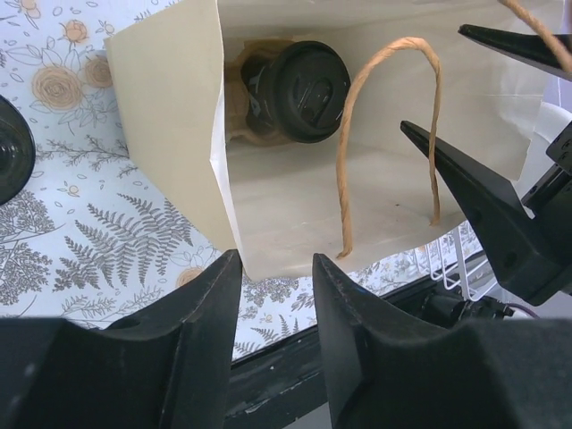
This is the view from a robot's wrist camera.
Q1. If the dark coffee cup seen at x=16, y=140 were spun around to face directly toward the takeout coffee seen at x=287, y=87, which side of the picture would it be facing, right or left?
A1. right

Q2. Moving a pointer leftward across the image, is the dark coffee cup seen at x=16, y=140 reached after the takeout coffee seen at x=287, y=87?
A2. yes

